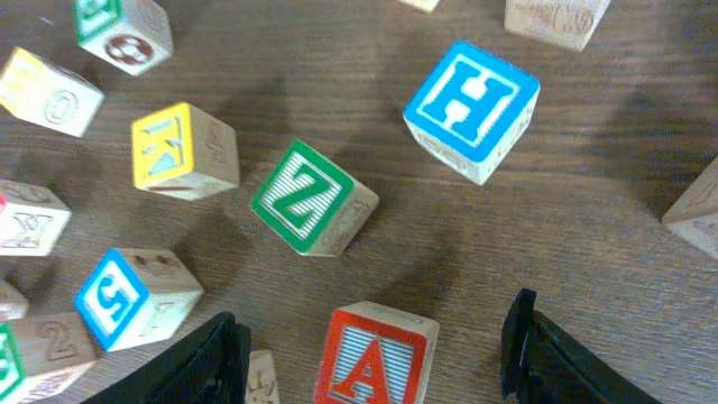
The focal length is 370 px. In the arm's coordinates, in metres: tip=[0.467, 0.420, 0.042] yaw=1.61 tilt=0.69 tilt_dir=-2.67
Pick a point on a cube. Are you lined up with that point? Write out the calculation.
Cube: pixel (185, 158)
Where the gripper would land if lowered vertically: (396, 315)
Error right in the image ≈ -0.078 m
Error up in the image ≈ 0.060 m
Image right, in the arm's axes = (cos(yaw), sin(yaw)) = (cos(1.61), sin(1.61)) = (-0.039, 0.999)
Image up, in the arm's axes = (-sin(yaw), cos(yaw)) = (-0.999, -0.039)
Move = error right * image right + error up * image up = -0.078 * (-0.039, 0.999) + 0.060 * (-0.999, -0.039) = (-0.057, -0.080) m
Goal = tip + move = (0.467, 0.420) + (-0.057, -0.080) = (0.410, 0.340) m
Length of the move = sqrt((-0.057)^2 + (-0.080)^2) = 0.098 m
Lined up (within 0.02 m)? 0.098 >= 0.02, so no
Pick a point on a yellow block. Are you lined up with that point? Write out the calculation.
Yellow block: pixel (163, 156)
Where the gripper would land if lowered vertically: (396, 315)
Error right in the image ≈ -0.090 m
Error up in the image ≈ 0.062 m
Image right, in the arm's axes = (cos(yaw), sin(yaw)) = (cos(1.61), sin(1.61)) = (-0.039, 0.999)
Image up, in the arm's axes = (-sin(yaw), cos(yaw)) = (-0.999, -0.039)
Move = error right * image right + error up * image up = -0.090 * (-0.039, 0.999) + 0.062 * (-0.999, -0.039) = (-0.058, -0.092) m
Goal = tip + move = (0.467, 0.420) + (-0.058, -0.092) = (0.409, 0.328) m
Length of the move = sqrt((-0.058)^2 + (-0.092)^2) = 0.109 m
Lined up (within 0.02 m)? 0.109 >= 0.02, so no
